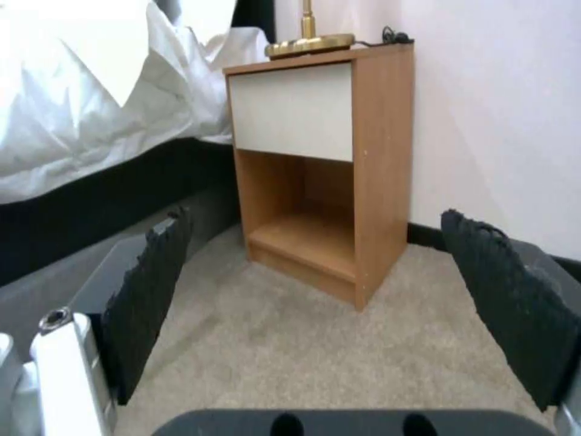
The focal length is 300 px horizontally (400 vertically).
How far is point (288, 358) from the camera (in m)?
0.618
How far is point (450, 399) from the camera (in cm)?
50.5
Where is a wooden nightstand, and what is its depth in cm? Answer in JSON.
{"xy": [321, 122], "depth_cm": 63.4}
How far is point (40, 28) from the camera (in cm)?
51.6
